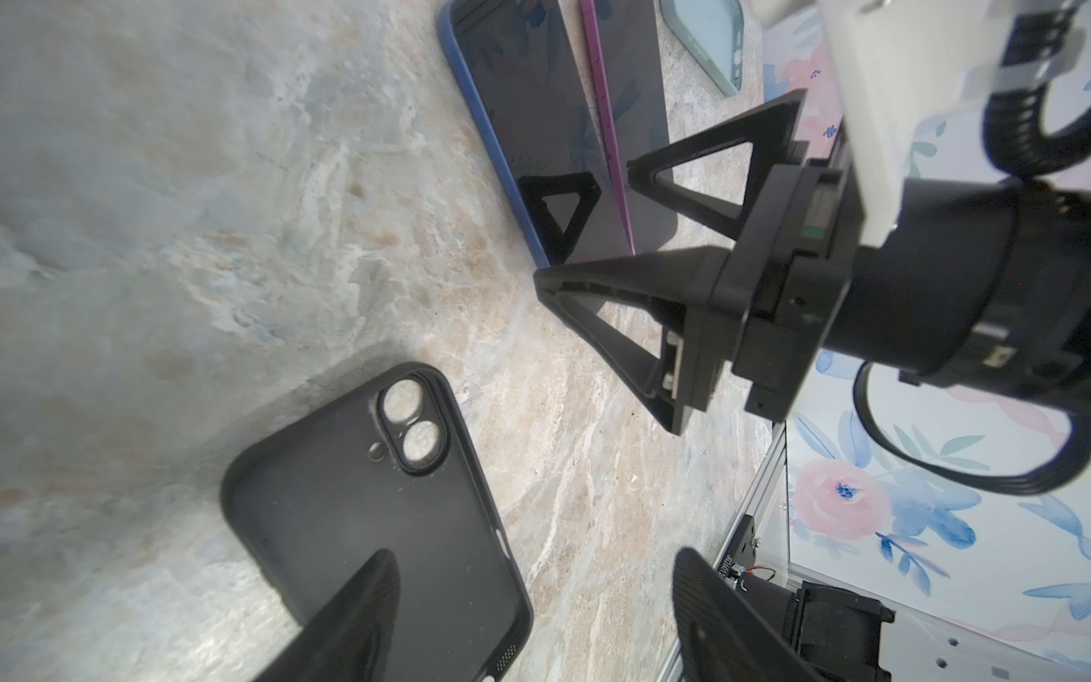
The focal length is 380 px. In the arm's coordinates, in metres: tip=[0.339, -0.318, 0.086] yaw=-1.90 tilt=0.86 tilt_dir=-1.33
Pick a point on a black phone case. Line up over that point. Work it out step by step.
Black phone case: at (365, 532)
Where the gripper would land: (395, 486)
Offset right in the picture ≈ -0.012 m
Offset up in the picture ≈ -0.012 m
Picture right, in the arm's axes = (cos(yaw), sin(yaw)) = (cos(-1.90), sin(-1.90)) = (-0.323, -0.946)
Picture up, in the arm's axes = (-sin(yaw), cos(yaw)) = (0.946, -0.323)
Move = offset right × picture right + offset up × picture up = -0.012 × (-0.323, -0.946) + (-0.012) × (0.946, -0.323) = (-0.007, 0.015) m
Target = tip + move = (0.339, -0.318) + (-0.007, 0.015) = (0.332, -0.303) m
Distance to move = √((-0.007)² + 0.015²) = 0.017 m
Lined up already (within 0.02 m)? 0.017 < 0.02, so yes
